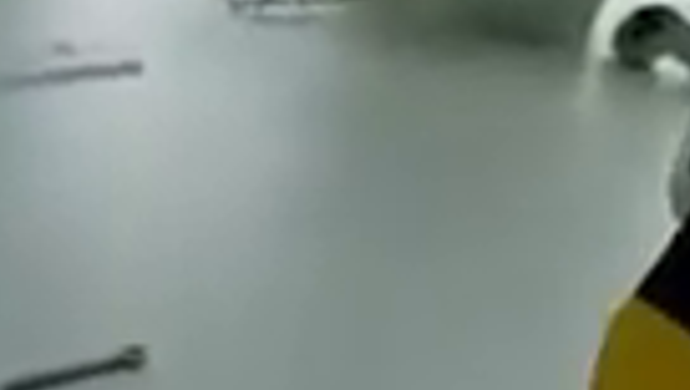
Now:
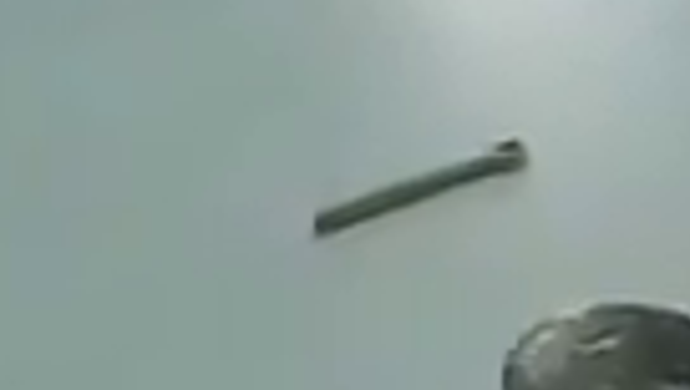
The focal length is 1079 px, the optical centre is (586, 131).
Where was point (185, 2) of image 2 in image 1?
out of view
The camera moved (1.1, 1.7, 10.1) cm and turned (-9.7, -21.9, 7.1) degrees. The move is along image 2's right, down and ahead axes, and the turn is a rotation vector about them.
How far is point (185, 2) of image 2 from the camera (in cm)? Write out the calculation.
In image 1: out of view, so can't triangulate
Depth ≈ 32.9 cm
